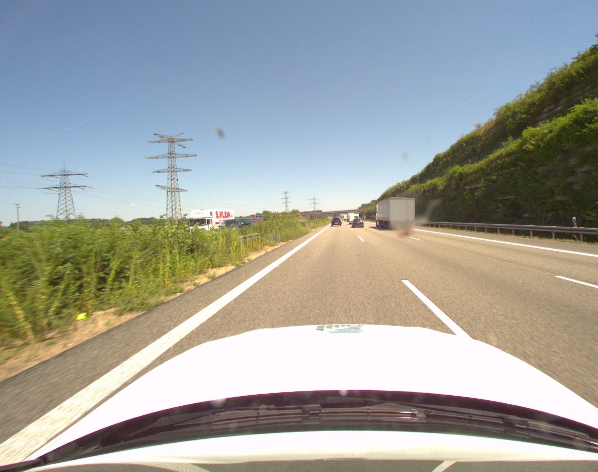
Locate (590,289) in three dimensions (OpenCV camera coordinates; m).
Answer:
(5.77, 1.07, 5.05)

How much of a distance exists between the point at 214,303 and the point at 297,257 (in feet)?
20.3

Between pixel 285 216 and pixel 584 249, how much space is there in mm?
17895

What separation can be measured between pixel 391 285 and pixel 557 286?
3.46 m

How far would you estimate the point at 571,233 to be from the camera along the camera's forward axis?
52.0ft

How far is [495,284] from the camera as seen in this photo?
583 cm

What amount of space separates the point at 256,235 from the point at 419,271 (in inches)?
384

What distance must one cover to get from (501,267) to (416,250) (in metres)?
4.82

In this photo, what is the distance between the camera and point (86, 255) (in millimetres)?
5537

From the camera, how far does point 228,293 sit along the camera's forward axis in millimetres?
6298

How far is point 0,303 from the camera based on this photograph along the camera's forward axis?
4.21 m

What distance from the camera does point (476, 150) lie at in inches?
1668

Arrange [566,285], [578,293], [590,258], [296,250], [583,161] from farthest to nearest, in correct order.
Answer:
[583,161]
[296,250]
[590,258]
[566,285]
[578,293]

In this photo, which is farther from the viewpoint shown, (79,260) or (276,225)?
(276,225)

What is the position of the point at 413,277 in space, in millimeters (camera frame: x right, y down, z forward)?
(2900, 1044, 6939)

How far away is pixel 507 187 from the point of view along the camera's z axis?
24.5m

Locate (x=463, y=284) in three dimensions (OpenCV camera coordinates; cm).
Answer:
(367, 108, 604)

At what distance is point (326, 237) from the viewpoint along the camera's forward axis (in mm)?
23014

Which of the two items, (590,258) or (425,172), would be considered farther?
(425,172)

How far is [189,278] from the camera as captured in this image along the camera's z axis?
7.80m

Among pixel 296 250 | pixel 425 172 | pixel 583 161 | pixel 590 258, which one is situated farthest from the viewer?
pixel 425 172

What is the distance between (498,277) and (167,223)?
9461 millimetres

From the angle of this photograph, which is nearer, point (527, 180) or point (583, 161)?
point (583, 161)
